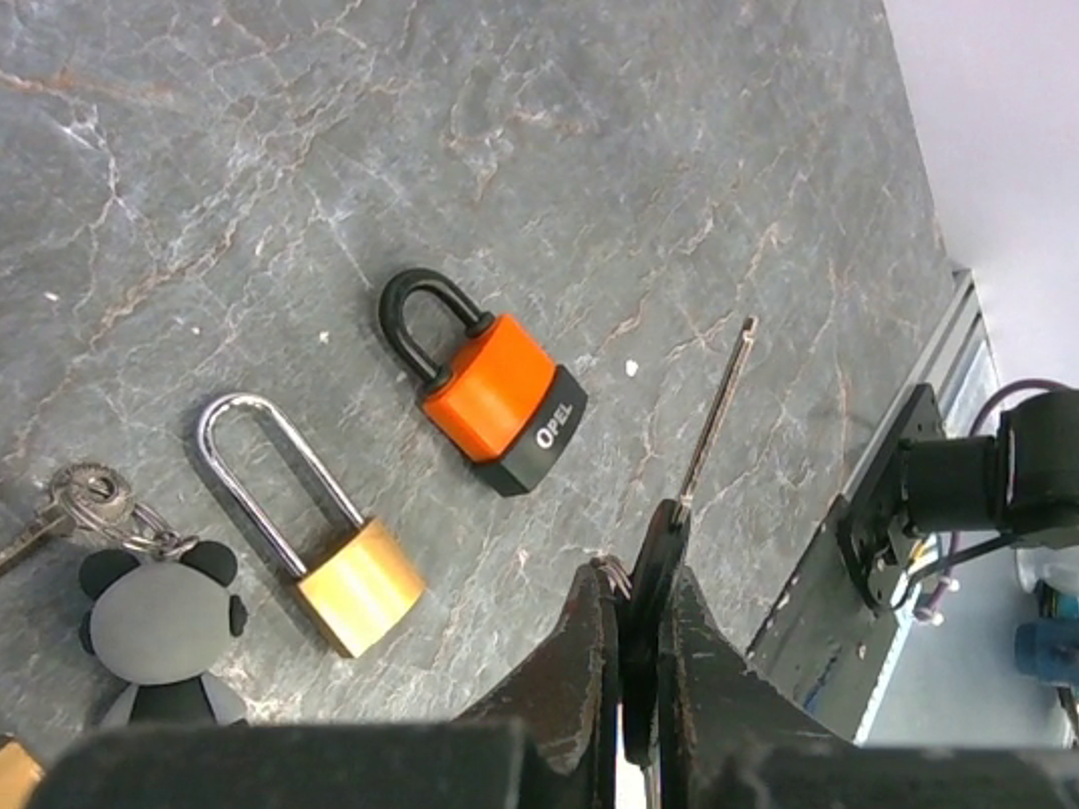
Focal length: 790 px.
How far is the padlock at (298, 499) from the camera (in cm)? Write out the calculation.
Real size ≈ 7.3 cm
Edges: (225, 395), (390, 628)
Size in the image = sqrt((390 - 225)^2 + (628 - 395)^2) = 286 px
Distance from the camera = focal length * real size / size in the image = 790 * 7.3 / 286 = 20.2 cm
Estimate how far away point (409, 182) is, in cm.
24.6
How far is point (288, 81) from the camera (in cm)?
21.5
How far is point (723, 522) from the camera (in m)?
0.374
